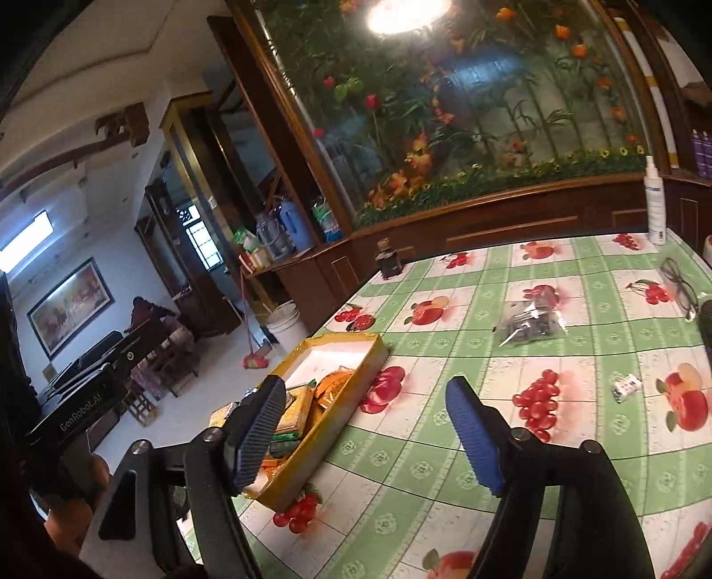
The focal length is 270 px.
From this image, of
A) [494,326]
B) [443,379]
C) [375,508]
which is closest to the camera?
[375,508]

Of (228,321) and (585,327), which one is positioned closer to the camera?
(585,327)

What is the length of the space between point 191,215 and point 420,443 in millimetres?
5919

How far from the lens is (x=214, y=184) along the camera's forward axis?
6.077ft

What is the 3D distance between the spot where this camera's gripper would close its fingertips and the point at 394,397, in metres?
0.234

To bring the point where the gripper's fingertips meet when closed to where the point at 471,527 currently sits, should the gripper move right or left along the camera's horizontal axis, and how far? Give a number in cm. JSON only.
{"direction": "right", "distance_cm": 8.9}

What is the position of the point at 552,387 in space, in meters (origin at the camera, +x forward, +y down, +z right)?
(0.237, 0.088, 0.205)

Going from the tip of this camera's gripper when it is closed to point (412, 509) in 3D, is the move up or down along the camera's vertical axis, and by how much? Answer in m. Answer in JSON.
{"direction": "down", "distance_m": 0.151}

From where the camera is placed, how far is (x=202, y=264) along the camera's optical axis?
134.12 inches

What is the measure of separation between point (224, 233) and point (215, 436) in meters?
2.360

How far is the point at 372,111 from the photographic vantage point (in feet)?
3.692

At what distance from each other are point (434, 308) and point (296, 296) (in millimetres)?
1529

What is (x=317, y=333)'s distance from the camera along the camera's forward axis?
0.566 meters

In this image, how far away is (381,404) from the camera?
343 millimetres

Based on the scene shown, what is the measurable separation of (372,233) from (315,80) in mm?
976

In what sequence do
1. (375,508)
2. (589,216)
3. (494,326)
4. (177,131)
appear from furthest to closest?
(177,131), (589,216), (494,326), (375,508)

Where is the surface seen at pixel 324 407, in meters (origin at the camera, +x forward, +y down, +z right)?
(0.357, 0.138, -0.053)

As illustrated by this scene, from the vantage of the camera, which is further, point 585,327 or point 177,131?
point 177,131

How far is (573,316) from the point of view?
0.985 ft

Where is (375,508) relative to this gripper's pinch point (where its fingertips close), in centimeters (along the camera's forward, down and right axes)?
(8.6, 16.1, 1.1)

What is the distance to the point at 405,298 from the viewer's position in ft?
1.861

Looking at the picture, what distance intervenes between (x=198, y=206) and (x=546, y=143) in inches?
102.83

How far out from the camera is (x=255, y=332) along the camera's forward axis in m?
2.738

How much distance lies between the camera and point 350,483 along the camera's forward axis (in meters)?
0.253

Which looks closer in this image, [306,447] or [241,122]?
[306,447]

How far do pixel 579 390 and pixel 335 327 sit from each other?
47.1 centimetres

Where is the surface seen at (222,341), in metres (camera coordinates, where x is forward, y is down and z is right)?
(3.422, 0.485, -1.943)
